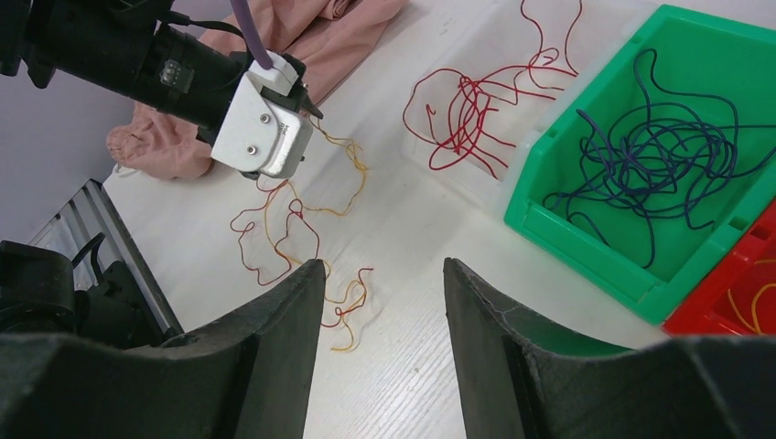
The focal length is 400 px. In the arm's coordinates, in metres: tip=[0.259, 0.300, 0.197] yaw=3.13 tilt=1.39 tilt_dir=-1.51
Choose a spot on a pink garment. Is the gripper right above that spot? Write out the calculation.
Pink garment: at (327, 31)
Where the gripper would land: (475, 348)
Error right in the picture: about -0.139 m
Error up in the picture: about 0.395 m
Picture right, in the arm's axes = (cos(yaw), sin(yaw)) = (cos(3.13), sin(3.13)) = (-1.000, 0.012)
Picture up, in the arm's axes = (-sin(yaw), cos(yaw)) = (-0.012, -1.000)
Move = error right * picture right + error up * picture up = -0.139 * (-1.000, 0.012) + 0.395 * (-0.012, -1.000) = (0.134, -0.397) m
Goal = tip + move = (0.259, 0.300) + (0.134, -0.397) = (0.393, -0.097) m
Length of the move = sqrt(0.134^2 + (-0.397)^2) = 0.419 m
Lined up (within 0.02 m)? 0.419 >= 0.02, so no
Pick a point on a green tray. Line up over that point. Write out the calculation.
Green tray: at (715, 50)
Where the gripper would land: (475, 348)
Error right in the picture: about 0.191 m
Error up in the picture: about 0.167 m
Picture right, in the arm's axes = (cos(yaw), sin(yaw)) = (cos(3.13), sin(3.13)) = (-1.000, 0.012)
Picture up, in the arm's axes = (-sin(yaw), cos(yaw)) = (-0.012, -1.000)
Move = error right * picture right + error up * picture up = 0.191 * (-1.000, 0.012) + 0.167 * (-0.012, -1.000) = (-0.193, -0.165) m
Goal = tip + move = (0.259, 0.300) + (-0.193, -0.165) = (0.066, 0.135) m
Length of the move = sqrt((-0.193)^2 + (-0.165)^2) = 0.254 m
Already lined up (within 0.02 m)? 0.254 >= 0.02, so no
